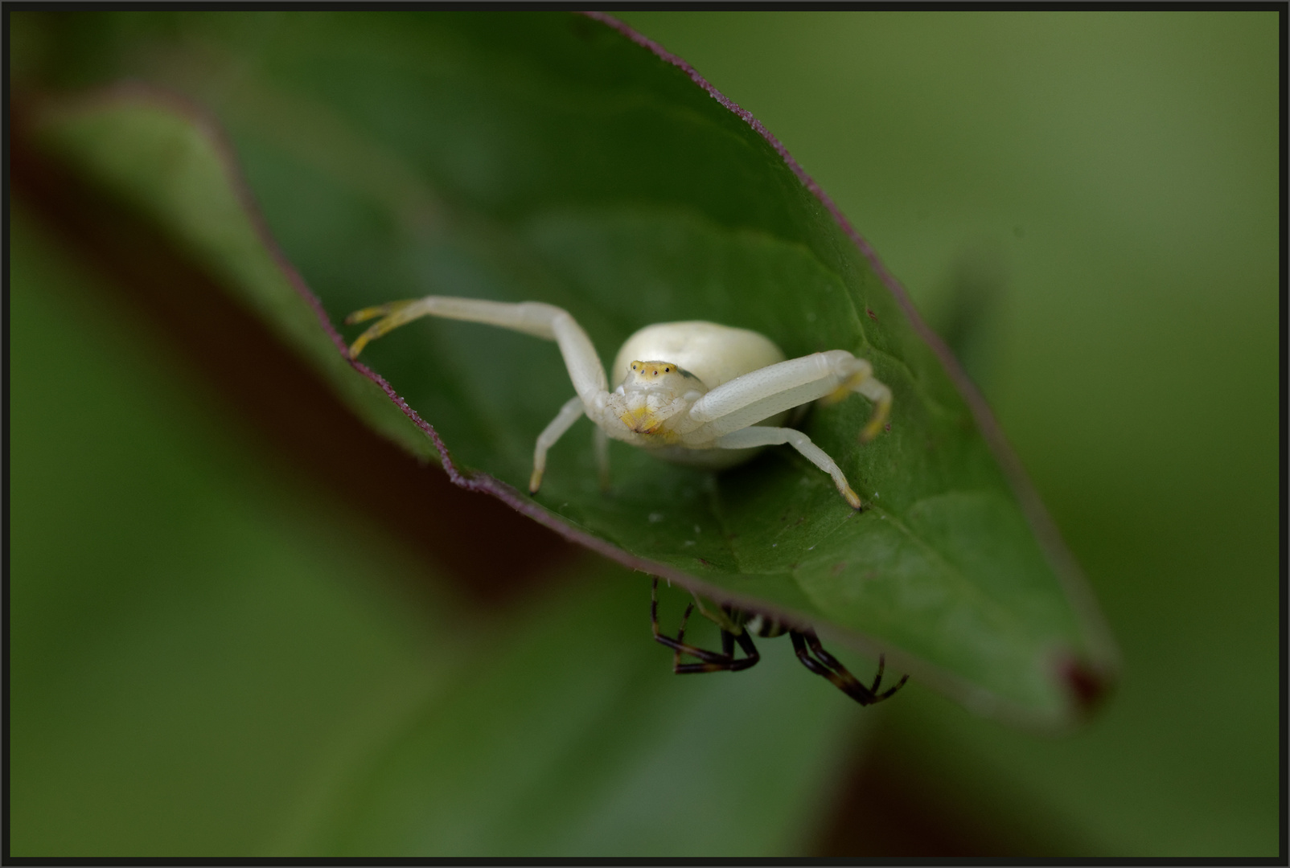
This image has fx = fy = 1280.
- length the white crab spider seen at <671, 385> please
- My estimate is 2.0 cm.
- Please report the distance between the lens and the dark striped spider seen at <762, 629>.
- Close to 4.5 cm.
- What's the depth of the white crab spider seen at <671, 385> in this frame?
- Somewhere near 4.5 cm.
